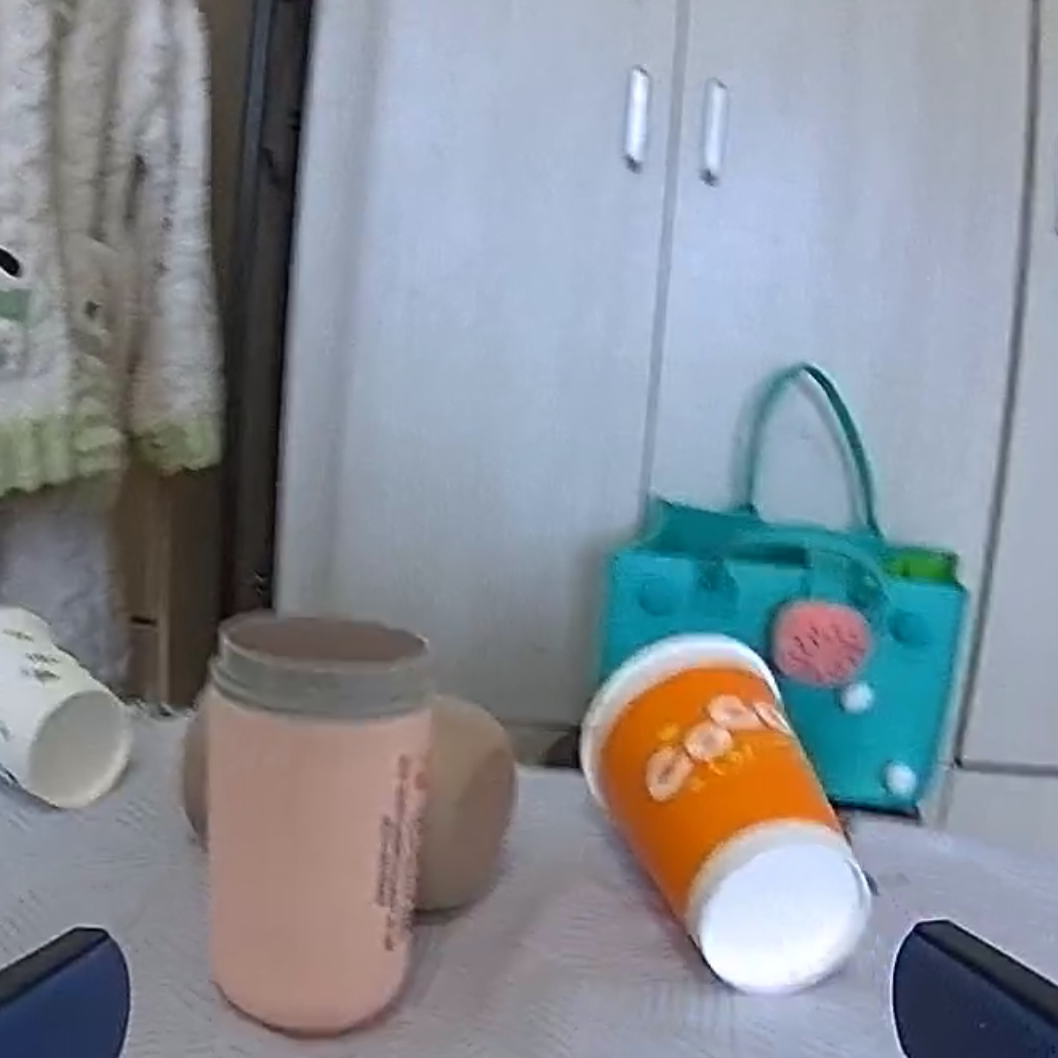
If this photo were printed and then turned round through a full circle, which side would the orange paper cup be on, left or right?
right
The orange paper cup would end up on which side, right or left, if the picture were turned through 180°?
left
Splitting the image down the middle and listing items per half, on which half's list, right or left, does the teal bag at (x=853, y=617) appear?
right
